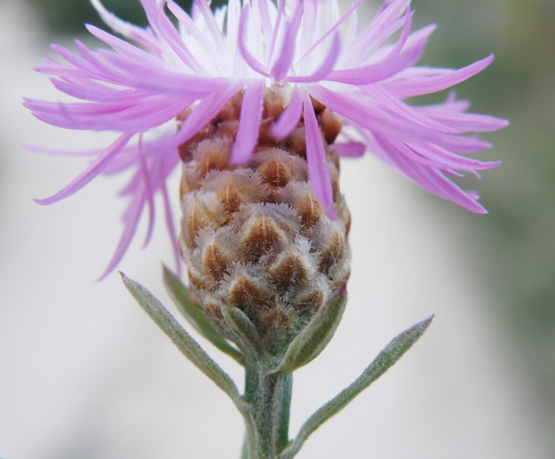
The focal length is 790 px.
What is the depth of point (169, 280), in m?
0.06
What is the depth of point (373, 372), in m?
0.05
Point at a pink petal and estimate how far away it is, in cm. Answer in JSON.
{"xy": [318, 159], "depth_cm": 4.9}
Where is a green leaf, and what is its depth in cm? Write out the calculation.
Pixel: (183, 340)
Opposite edges: (120, 273), (243, 408)
Size in pixels = sqrt((243 - 120)^2 + (408 - 273)^2) = 183 px
Actual size ≈ 1.2 cm
Distance from the camera = focal length * actual size / size in pixels = 790 * 1.2 / 183 = 5.2 cm
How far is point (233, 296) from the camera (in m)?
0.05
